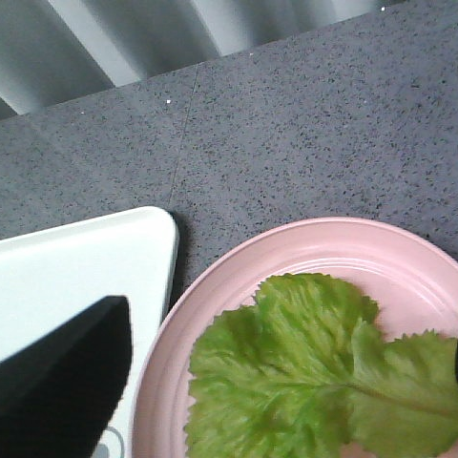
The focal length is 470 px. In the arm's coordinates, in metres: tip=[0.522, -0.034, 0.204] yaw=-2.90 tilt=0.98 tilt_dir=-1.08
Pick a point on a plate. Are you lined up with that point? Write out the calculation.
Plate: pixel (421, 288)
Going straight down, the gripper lands at: (388, 417)
Offset right in the picture ≈ 0.023 m
Offset up in the picture ≈ 0.068 m
Picture right, in the arm's axes = (cos(yaw), sin(yaw)) = (cos(-2.90), sin(-2.90)) = (-0.971, -0.239)
Picture up, in the arm's axes = (-sin(yaw), cos(yaw)) = (0.239, -0.971)
Move = offset right × picture right + offset up × picture up = 0.023 × (-0.971, -0.239) + 0.068 × (0.239, -0.971) = (-0.006, -0.072) m
New position = tip + move = (0.522, -0.034) + (-0.006, -0.072) = (0.516, -0.106) m
Distance to move = √((-0.006)² + (-0.072)²) = 0.072 m
Lined up (within 0.02 m)? 0.072 ≥ 0.02, so no
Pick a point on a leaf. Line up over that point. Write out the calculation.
Leaf: pixel (298, 374)
Going straight down, the gripper lands at: (388, 417)
Offset right in the picture ≈ -0.046 m
Offset up in the picture ≈ 0.024 m
Picture right, in the arm's axes = (cos(yaw), sin(yaw)) = (cos(-2.90), sin(-2.90)) = (-0.971, -0.239)
Picture up, in the arm's axes = (-sin(yaw), cos(yaw)) = (0.239, -0.971)
Move = offset right × picture right + offset up × picture up = -0.046 × (-0.971, -0.239) + 0.024 × (0.239, -0.971) = (0.050, -0.012) m
New position = tip + move = (0.522, -0.034) + (0.050, -0.012) = (0.572, -0.046) m
Distance to move = √(0.050² + (-0.012)²) = 0.051 m
Lined up already (within 0.02 m)? 0.051 ≥ 0.02, so no
